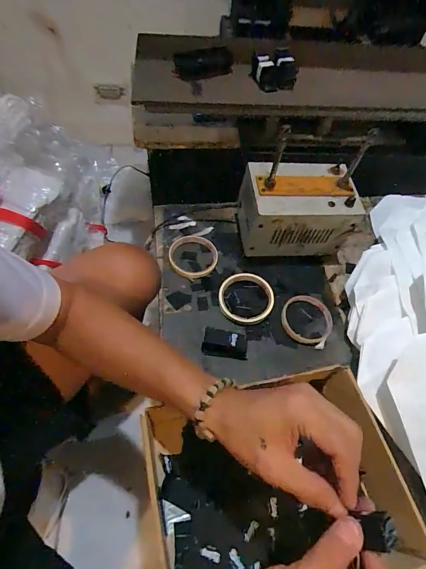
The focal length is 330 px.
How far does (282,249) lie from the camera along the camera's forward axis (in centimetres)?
58.1

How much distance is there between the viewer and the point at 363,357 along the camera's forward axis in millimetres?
485

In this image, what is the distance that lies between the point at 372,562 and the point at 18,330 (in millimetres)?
363

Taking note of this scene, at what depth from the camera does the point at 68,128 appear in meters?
1.436

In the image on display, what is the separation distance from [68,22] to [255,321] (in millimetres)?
1120

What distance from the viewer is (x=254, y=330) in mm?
522

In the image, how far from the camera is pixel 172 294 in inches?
21.49

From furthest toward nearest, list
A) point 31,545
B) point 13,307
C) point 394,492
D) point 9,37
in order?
point 9,37
point 31,545
point 394,492
point 13,307

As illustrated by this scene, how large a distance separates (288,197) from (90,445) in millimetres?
662

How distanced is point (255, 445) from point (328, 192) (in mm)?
412

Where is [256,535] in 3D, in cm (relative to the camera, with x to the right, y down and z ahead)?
(5.0, 28.4, 37.6)

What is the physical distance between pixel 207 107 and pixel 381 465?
0.610 meters

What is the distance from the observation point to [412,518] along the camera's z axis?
0.354 m

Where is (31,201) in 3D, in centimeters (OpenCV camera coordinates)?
(-39.4, -18.0, 72.1)

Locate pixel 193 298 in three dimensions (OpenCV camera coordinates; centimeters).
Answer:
(-3.2, 2.3, 54.8)

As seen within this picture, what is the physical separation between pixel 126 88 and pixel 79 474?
1128 mm

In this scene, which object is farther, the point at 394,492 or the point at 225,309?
the point at 225,309

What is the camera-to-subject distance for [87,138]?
4.766ft

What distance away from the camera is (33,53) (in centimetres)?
121.1

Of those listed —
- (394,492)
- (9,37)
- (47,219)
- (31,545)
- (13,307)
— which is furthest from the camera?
(9,37)

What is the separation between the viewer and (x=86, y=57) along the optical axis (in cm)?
109.8

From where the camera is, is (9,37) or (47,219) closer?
(47,219)

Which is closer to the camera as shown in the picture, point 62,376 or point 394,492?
point 394,492
